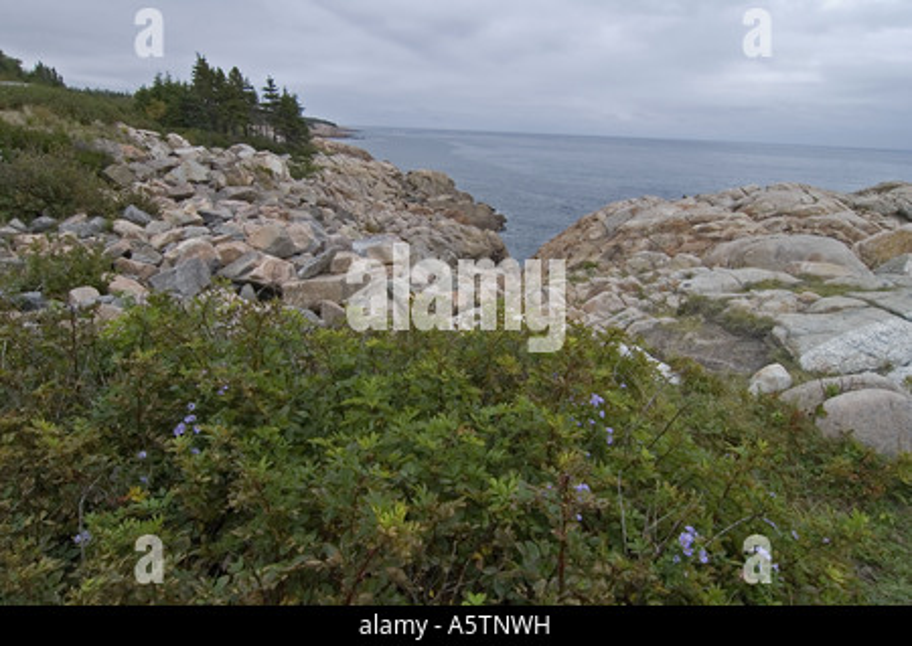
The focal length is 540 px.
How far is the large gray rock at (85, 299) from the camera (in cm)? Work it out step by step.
Opposite edges: (68, 296), (101, 296)
Real size ≈ 37.4 cm
Size in the image = 101 − 68 = 33 px
Depth = focal length × real size ÷ size in the image = 540 × 37.4 ÷ 33 = 612.0 cm
